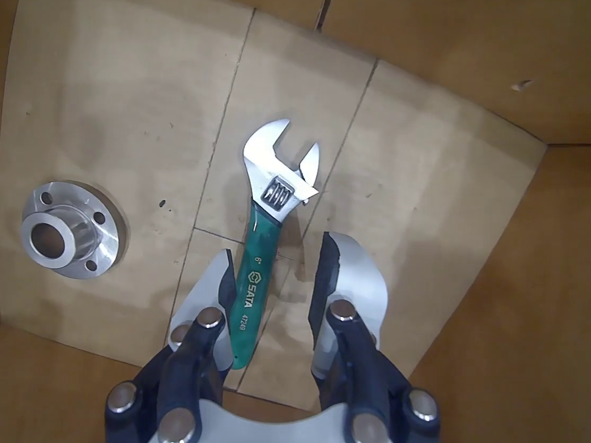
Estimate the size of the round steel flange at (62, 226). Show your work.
Actual span ≈ 5.6 cm
Endpoints: (24, 208), (118, 252)
Span in pixels = √((118 − 24)² + (252 − 208)²) = 104 px
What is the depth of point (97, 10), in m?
0.106
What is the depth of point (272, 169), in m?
0.128
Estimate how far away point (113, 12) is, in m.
0.108
